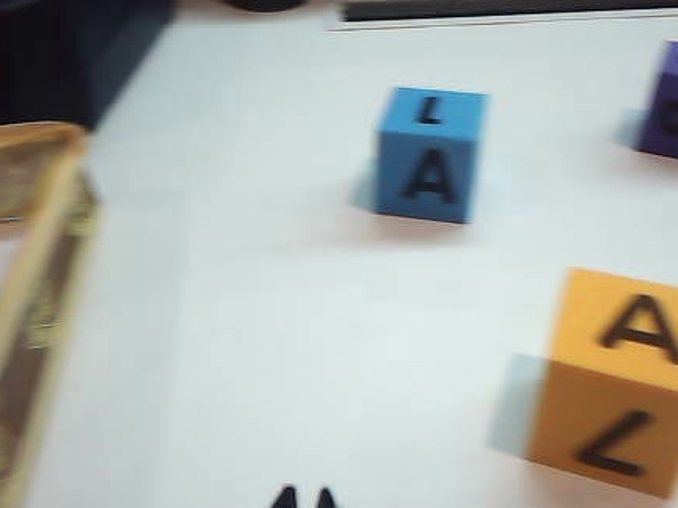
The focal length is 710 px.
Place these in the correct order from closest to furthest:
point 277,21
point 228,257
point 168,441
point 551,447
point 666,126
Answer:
point 551,447
point 168,441
point 228,257
point 666,126
point 277,21

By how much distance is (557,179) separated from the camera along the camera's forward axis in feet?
1.304

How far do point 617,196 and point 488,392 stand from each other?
0.540 ft

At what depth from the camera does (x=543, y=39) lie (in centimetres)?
56.6

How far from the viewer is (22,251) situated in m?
0.277

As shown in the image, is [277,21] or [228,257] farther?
[277,21]

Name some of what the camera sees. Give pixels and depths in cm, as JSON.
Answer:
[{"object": "wooden tray", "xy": [0, 306], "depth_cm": 25.1}]

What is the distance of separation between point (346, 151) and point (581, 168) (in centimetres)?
13.9

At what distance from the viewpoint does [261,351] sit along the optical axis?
0.975 feet

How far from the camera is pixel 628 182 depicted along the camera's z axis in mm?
393

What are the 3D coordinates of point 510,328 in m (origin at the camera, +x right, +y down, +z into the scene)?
(0.074, 0.032, 0.303)

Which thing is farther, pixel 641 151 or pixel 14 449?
pixel 641 151

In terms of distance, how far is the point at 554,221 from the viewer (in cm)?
36.4

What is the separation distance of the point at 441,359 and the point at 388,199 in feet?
0.350

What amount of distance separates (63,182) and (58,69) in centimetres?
12.5

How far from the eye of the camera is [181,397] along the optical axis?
0.918 ft

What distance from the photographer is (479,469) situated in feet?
0.816

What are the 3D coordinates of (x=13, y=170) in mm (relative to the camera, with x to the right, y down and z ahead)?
(-158, -41, 355)
